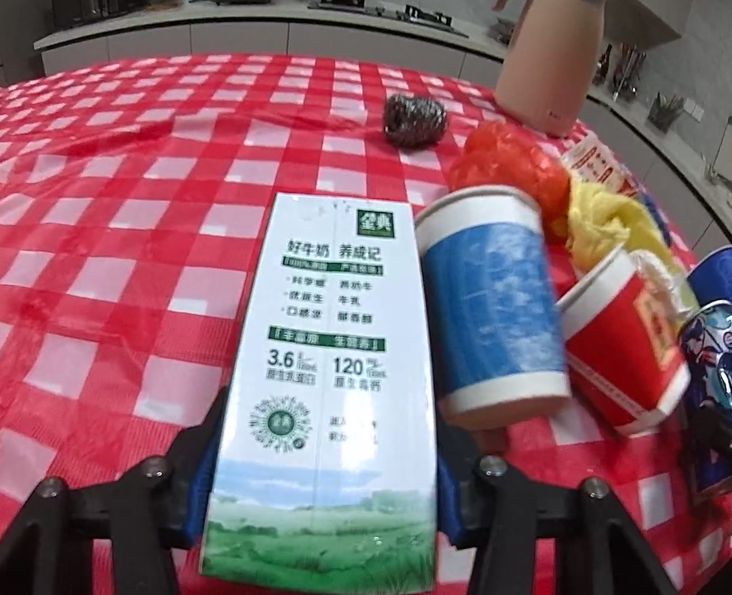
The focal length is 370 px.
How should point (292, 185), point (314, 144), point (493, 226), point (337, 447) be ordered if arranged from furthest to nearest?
point (314, 144)
point (292, 185)
point (493, 226)
point (337, 447)

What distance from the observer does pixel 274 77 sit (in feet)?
1.251

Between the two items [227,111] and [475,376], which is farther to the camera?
[227,111]

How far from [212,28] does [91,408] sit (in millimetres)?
1673

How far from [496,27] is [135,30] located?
1.854 m

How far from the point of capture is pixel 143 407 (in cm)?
12.6

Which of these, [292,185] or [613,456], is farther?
[292,185]

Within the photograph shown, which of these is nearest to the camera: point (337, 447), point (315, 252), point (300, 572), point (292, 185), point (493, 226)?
point (300, 572)

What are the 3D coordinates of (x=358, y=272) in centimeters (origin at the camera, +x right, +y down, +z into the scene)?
(-0.2, -0.8, 11.5)

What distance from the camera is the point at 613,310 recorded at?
14.0 cm

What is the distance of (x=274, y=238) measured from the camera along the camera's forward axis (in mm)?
119

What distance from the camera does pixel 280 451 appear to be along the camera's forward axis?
0.256ft

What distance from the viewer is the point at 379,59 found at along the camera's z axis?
1372 mm

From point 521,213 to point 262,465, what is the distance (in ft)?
0.435

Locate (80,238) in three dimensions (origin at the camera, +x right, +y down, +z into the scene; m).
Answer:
(-0.171, -0.037, 0.172)

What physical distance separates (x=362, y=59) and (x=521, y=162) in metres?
1.491

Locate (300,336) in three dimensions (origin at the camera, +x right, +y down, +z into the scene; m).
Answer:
(-0.018, 0.011, 0.098)

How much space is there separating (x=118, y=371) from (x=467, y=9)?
7.647ft

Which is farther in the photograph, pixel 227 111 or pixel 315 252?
pixel 227 111

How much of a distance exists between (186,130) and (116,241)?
0.132 m

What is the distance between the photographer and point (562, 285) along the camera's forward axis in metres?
0.228

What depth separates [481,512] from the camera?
0.224 feet

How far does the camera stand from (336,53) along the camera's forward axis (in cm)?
133.8
